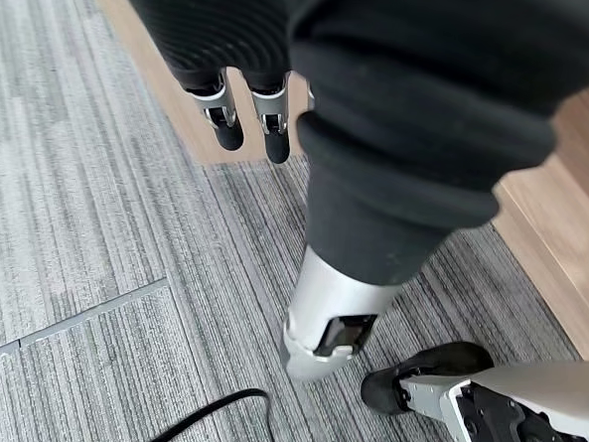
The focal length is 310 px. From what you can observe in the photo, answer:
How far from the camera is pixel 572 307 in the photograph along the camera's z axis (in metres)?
0.42

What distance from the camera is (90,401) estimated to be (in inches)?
16.59

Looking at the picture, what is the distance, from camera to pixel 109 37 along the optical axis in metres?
0.65

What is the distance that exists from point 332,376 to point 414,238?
433mm

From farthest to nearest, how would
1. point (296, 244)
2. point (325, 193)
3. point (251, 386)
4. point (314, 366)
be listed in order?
point (296, 244) → point (251, 386) → point (314, 366) → point (325, 193)

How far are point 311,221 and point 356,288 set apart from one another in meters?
0.02

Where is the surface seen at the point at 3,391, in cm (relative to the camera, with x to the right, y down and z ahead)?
(-40.6, 23.9, 42.5)

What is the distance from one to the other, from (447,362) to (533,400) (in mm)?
280

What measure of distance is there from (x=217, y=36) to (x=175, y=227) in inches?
18.19

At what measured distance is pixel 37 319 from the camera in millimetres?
459

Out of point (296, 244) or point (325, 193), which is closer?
point (325, 193)

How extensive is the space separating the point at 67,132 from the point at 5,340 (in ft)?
1.16

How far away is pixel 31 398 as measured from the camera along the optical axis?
1.386ft

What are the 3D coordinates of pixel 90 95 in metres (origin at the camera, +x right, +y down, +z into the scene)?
(-0.381, -0.234, 0.598)

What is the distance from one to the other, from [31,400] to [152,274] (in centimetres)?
22.7

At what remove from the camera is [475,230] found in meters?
0.50

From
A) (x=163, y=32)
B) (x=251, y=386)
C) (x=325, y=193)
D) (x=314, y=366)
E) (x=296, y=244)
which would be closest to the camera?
(x=325, y=193)

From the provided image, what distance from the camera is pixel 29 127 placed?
57.5 cm

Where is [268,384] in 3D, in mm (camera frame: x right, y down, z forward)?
(-36, 229, 428)

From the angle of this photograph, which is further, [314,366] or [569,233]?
[569,233]

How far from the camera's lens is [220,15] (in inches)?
2.85

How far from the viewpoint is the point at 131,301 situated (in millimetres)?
467
